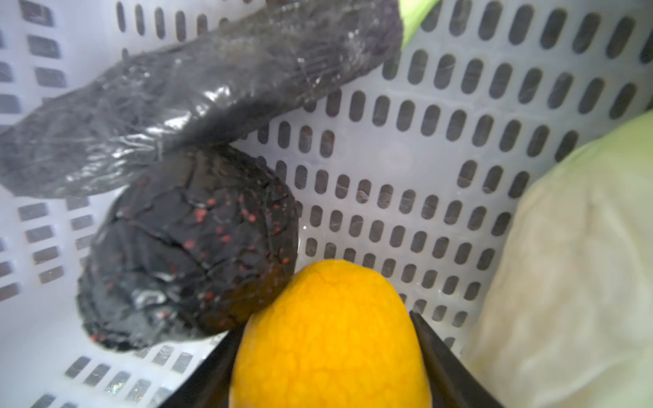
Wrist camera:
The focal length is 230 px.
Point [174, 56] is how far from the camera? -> Approx. 6.7 cm.
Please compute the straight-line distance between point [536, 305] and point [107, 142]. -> Approx. 13.3 cm.
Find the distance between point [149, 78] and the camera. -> Approx. 6.8 cm.
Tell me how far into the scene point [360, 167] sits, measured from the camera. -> Approx. 10.0 cm.
